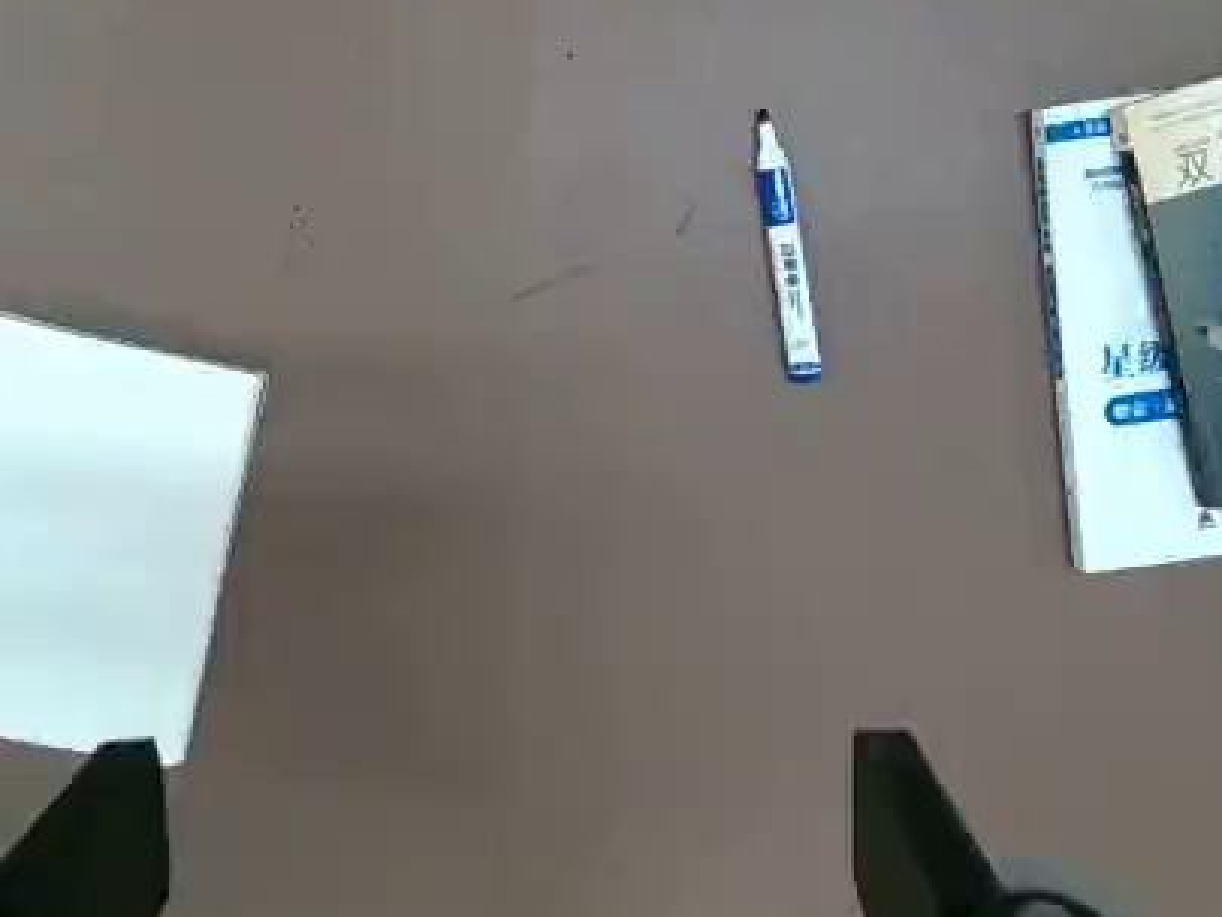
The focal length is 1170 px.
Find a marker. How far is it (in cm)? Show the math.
Pixel: (770, 161)
Edge pixels: (764, 109), (807, 380)
Size in the image = sqrt((807 - 764)^2 + (380 - 109)^2) = 274 px
True size: about 13.7 cm
Distance from the camera = focal length * true size / size in the image = 1170 * 13.7 / 274 = 58.5 cm
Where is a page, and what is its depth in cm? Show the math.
Pixel: (92, 499)
Edge pixels: (42, 739), (127, 347)
Size in the image = sqrt((127 - 42)^2 + (739 - 347)^2) = 401 px
True size: about 20.5 cm
Distance from the camera = focal length * true size / size in the image = 1170 * 20.5 / 401 = 59.8 cm
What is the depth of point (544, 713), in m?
0.608
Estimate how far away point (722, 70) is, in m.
0.580
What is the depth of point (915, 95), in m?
0.584
